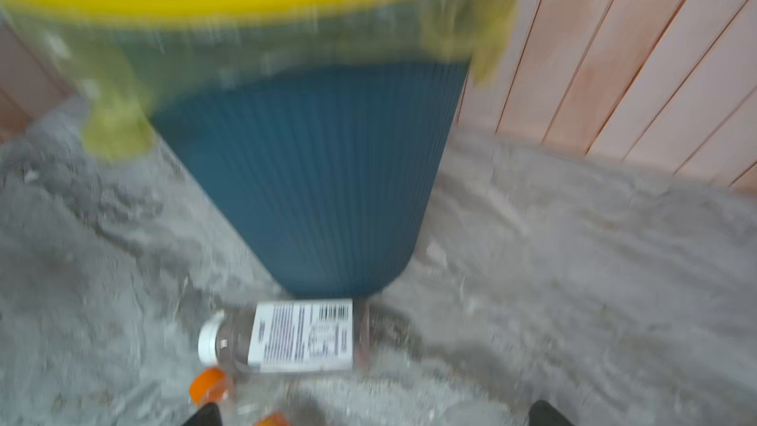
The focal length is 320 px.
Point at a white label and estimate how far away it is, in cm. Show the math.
Location: (300, 336)
Edges: (251, 337), (352, 334)
Apparent size = √((352 - 251)² + (337 - 334)²) = 101 px
Actual size ≈ 9.1 cm
Distance = focal length × actual size / apparent size = 320 × 9.1 / 101 = 28.8 cm
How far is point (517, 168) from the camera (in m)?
0.45
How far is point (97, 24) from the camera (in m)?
0.09
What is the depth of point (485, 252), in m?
0.38
